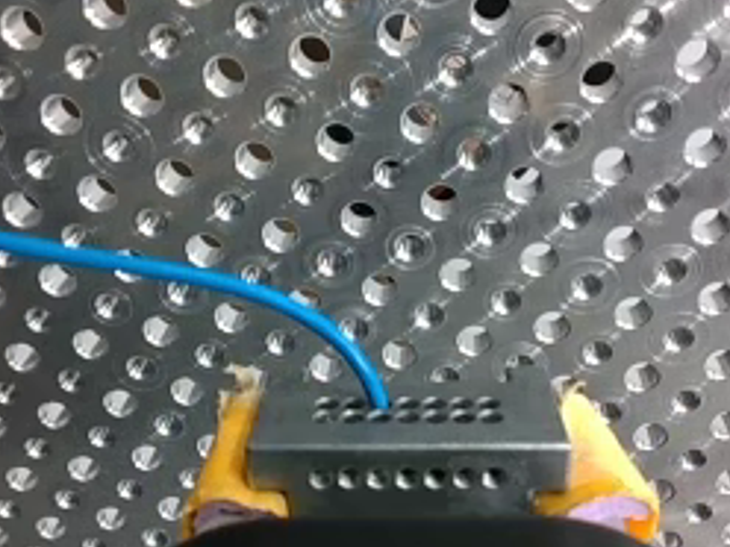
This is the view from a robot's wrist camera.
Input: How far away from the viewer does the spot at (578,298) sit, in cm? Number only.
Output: 22.0
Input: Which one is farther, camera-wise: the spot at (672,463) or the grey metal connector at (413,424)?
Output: spot at (672,463)
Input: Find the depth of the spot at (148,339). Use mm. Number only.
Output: 237
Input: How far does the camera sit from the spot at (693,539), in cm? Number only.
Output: 25.5
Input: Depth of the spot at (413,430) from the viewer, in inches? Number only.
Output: 4.5
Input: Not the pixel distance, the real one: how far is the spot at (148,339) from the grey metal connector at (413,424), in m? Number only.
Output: 0.137
